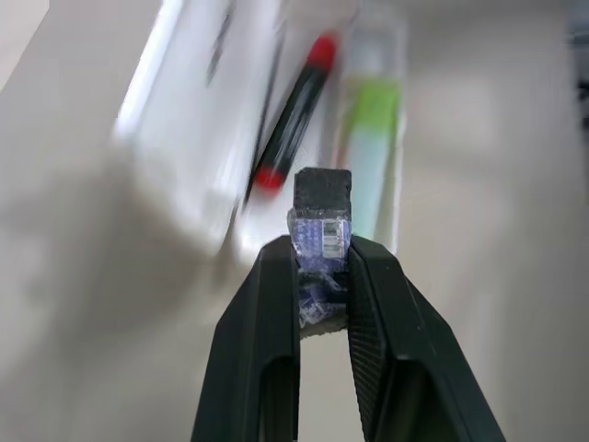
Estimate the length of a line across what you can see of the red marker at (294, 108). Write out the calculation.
True size ≈ 1.8 cm
Endpoints: (285, 104), (310, 115)
Size in pixels = sqrt((310 - 285)^2 + (115 - 104)^2) = 27 px
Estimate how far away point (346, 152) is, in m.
0.233
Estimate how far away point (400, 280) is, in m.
0.072
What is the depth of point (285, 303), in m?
0.067
